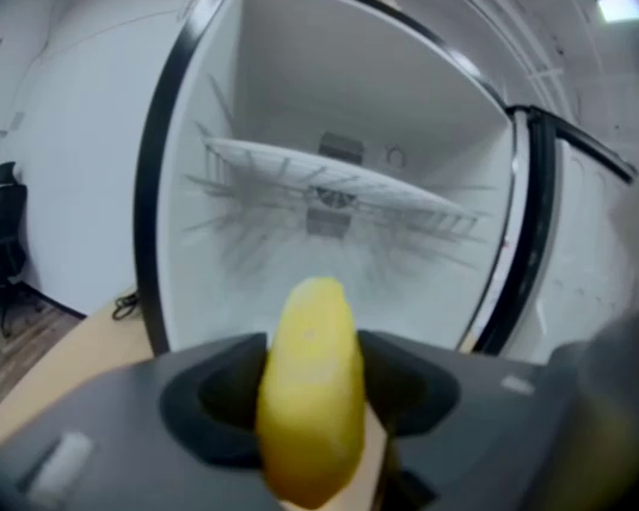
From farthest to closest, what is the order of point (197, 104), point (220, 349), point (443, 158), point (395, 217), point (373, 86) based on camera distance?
point (395, 217), point (443, 158), point (373, 86), point (197, 104), point (220, 349)

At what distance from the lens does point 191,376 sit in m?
0.043

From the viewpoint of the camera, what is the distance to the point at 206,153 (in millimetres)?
121

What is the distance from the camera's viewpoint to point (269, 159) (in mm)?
150

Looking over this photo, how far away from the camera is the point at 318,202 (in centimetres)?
31.7

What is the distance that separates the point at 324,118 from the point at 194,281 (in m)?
0.320

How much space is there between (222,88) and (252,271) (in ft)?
0.917

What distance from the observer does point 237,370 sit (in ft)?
0.204

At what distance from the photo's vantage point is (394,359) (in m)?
0.065

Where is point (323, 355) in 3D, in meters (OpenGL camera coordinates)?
(0.002, -0.049, -0.083)

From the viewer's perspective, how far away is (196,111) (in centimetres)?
8.7

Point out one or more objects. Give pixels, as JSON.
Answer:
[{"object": "single wire shelf", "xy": [338, 183]}]

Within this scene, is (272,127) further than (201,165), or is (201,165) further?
(272,127)

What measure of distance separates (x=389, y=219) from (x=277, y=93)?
314 mm

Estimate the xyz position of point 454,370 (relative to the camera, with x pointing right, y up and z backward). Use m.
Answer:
(0.042, -0.036, -0.044)

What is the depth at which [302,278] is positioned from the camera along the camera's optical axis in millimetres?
354

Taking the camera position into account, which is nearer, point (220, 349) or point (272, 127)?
point (220, 349)

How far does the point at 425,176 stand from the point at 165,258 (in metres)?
0.419
